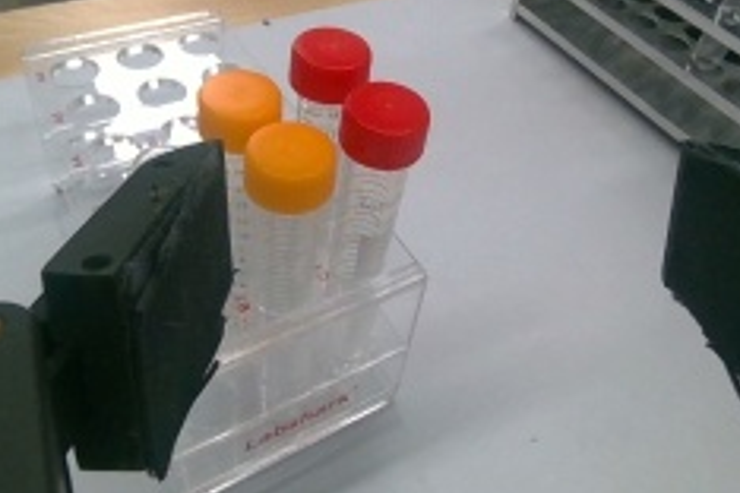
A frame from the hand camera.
| the red cap located at column 387, row 115 aperture needed | 2 centimetres. |
| the red cap located at column 387, row 115 depth estimate | 16 centimetres. |
| true width of the orange cap located at column 289, row 153 | 2 centimetres. |
| distance from camera to the orange cap located at column 289, row 153 | 15 centimetres. |
